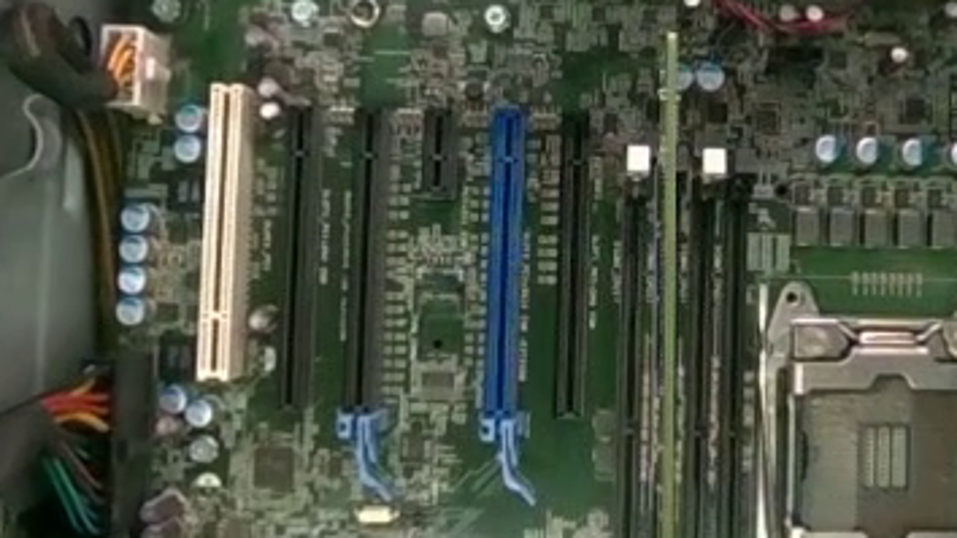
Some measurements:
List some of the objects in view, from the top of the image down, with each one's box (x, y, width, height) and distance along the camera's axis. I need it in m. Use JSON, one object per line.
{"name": "multicolored wire bundle", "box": [105, 38, 33, 49], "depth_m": 0.295}
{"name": "multicolored wire bundle", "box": [68, 111, 56, 235], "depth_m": 0.307}
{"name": "multicolored wire bundle", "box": [41, 378, 70, 160], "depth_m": 0.279}

